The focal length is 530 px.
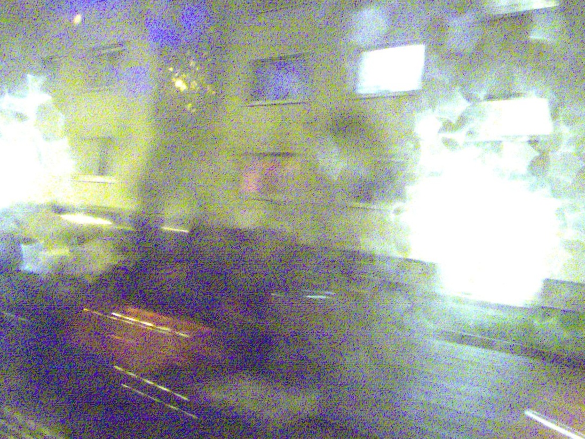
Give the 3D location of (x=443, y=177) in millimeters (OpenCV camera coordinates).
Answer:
(3234, -869, 11026)

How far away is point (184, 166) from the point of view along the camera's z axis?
16.7m

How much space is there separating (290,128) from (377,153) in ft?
10.3

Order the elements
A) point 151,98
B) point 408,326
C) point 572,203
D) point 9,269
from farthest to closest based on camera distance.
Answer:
1. point 151,98
2. point 572,203
3. point 408,326
4. point 9,269

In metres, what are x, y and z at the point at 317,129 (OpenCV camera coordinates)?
(0.74, -2.42, 14.92)

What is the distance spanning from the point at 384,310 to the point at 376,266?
3379 millimetres

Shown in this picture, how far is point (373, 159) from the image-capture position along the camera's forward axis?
13800mm

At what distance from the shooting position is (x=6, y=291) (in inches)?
118

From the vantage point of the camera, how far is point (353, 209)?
13.9m

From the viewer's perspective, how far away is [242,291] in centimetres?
310

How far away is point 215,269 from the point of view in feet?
11.7

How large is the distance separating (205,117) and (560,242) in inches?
445

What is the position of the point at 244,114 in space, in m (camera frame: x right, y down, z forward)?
(-1.43, -3.13, 16.95)

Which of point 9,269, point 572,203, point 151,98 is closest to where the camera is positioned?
point 9,269

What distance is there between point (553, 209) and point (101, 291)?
396 inches

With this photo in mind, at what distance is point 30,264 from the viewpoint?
138 inches

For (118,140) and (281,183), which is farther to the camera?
(118,140)

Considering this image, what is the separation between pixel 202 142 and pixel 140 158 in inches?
82.2

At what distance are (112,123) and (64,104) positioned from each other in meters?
3.19

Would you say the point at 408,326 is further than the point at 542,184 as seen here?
No

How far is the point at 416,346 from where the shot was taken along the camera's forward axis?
6.60m

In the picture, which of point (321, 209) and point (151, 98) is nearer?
point (321, 209)

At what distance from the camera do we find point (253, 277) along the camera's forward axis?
12.3 feet
